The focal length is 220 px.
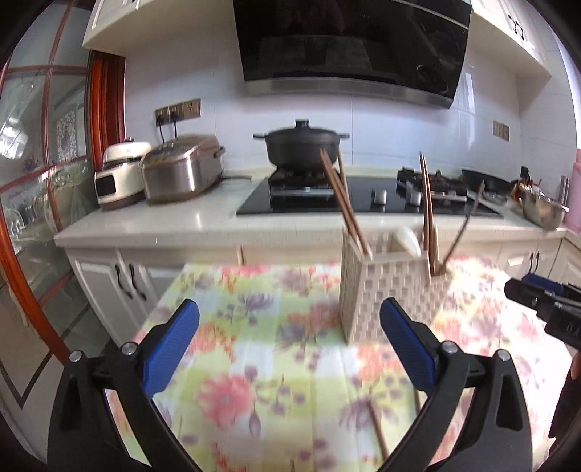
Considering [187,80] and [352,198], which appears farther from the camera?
[187,80]

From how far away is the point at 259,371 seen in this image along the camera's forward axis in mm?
251

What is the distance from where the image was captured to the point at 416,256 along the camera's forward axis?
0.214 metres

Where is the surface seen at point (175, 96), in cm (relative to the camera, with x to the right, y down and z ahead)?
(-54.2, -67.5, 80.7)

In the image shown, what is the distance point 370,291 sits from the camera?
0.235m

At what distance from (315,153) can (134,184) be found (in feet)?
2.203

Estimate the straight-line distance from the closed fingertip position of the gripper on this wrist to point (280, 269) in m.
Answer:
0.343

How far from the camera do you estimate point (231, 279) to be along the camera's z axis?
44.4cm

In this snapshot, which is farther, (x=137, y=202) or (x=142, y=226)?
(x=137, y=202)

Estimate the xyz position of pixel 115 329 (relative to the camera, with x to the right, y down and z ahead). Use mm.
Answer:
(-756, 395, 694)

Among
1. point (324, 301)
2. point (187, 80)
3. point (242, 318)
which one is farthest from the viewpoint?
point (187, 80)

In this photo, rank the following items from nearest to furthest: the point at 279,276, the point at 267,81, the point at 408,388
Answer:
the point at 408,388 < the point at 279,276 < the point at 267,81

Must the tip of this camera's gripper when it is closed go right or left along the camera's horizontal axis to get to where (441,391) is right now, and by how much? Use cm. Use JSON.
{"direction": "right", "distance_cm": 4.6}

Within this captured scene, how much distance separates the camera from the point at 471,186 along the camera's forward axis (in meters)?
0.764

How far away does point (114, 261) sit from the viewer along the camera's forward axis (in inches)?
20.46

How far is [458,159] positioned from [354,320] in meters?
1.125

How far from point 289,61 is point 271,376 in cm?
90.2

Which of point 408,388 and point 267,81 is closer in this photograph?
point 408,388

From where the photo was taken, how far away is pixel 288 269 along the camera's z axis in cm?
47.0

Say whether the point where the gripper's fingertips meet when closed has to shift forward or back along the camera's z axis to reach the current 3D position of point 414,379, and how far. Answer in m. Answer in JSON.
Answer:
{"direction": "back", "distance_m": 0.063}

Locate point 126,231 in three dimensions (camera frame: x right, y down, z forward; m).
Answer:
(-0.427, -0.020, 0.475)

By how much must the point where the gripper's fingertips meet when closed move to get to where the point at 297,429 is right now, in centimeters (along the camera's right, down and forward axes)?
(0.9, 17.0, 4.6)

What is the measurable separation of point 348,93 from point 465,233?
0.741 metres

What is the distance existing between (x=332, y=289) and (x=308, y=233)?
0.378ft

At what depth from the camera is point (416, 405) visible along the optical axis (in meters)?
0.178

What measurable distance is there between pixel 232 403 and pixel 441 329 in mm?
323

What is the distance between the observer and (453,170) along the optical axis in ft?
2.927
